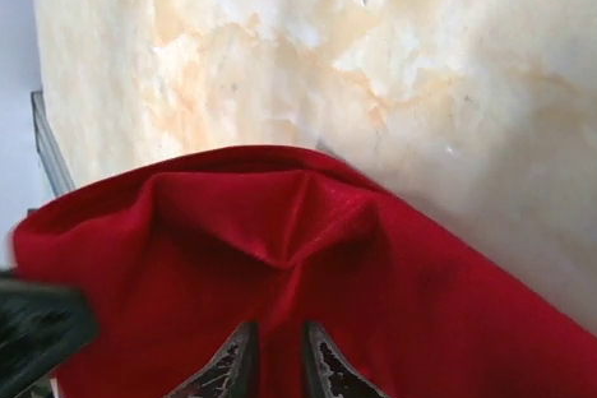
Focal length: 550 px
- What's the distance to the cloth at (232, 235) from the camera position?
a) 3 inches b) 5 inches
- b
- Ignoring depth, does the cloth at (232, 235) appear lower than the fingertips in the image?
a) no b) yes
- a
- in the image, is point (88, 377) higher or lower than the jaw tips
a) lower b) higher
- a
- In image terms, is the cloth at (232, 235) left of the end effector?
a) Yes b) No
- a
